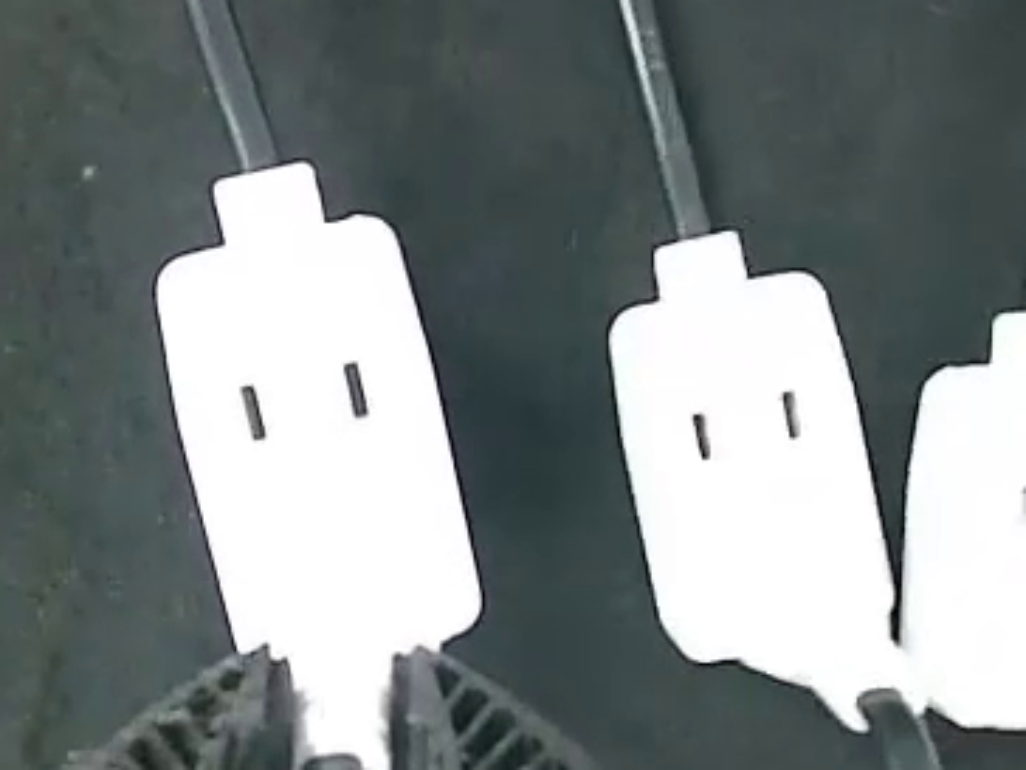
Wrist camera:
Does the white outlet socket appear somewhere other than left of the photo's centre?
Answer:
no
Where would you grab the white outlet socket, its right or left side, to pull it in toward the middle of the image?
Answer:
right
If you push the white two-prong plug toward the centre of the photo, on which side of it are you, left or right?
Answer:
left
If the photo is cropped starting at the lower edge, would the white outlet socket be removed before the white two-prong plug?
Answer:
no
